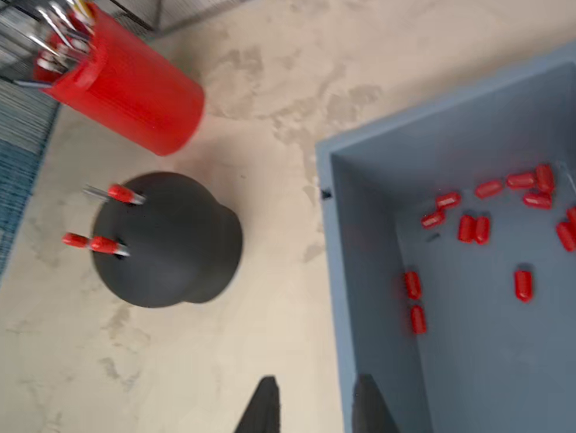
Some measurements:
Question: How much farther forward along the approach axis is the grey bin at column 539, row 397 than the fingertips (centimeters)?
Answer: 10.2 cm

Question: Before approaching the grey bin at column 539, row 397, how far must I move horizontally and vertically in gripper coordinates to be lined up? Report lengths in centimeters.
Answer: 13.8 cm to the right; 13.6 cm down

